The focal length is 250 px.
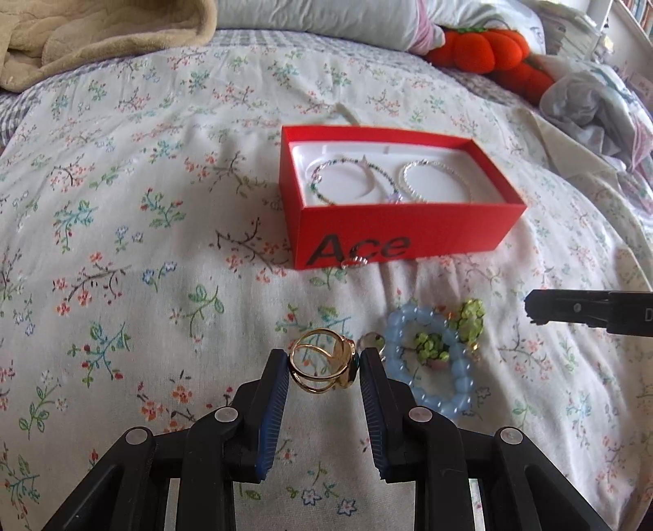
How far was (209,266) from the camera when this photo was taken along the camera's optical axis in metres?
0.18

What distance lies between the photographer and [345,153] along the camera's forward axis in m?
0.23

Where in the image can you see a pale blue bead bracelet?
(461, 384)

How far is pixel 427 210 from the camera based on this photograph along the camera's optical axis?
6.95 inches

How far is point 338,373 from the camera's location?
0.12 metres

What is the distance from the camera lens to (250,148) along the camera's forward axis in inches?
10.23

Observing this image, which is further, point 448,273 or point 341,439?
point 448,273

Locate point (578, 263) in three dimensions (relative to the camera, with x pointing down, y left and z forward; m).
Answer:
(-0.014, -0.297, 0.266)

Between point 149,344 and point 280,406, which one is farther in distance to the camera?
point 149,344

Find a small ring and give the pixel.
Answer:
(371, 340)

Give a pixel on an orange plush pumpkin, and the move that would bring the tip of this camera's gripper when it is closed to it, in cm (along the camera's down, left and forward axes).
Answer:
[485, 49], offset (-65.6, -43.4, 43.8)

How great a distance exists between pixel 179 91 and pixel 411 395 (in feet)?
1.51

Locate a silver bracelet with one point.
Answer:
[434, 179]

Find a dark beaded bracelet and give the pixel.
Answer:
(347, 179)

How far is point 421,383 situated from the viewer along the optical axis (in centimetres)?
16.7

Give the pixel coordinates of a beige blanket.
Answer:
(82,36)

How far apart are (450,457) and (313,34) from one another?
2.689 feet

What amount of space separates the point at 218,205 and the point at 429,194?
0.16 m

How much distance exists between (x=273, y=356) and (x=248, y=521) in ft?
0.28

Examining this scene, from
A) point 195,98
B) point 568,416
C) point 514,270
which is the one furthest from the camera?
point 195,98

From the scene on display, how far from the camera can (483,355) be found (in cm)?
17.6

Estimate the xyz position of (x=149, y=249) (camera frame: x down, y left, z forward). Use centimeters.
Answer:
(-1.7, 12.0, 17.7)

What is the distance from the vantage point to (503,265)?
23.1 centimetres
